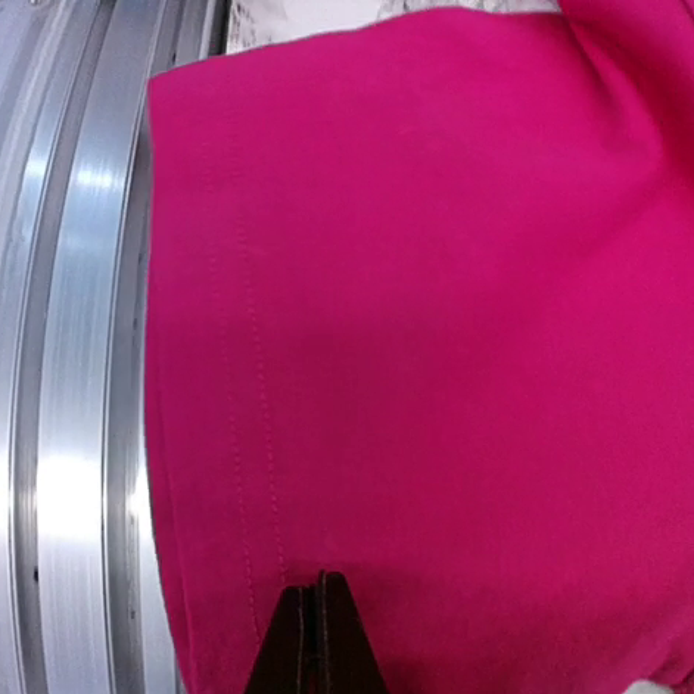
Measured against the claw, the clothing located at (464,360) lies right.
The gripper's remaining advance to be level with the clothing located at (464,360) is 3 cm.
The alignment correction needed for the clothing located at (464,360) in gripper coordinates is 3 cm to the right and 4 cm up.
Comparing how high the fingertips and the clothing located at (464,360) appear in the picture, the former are lower.
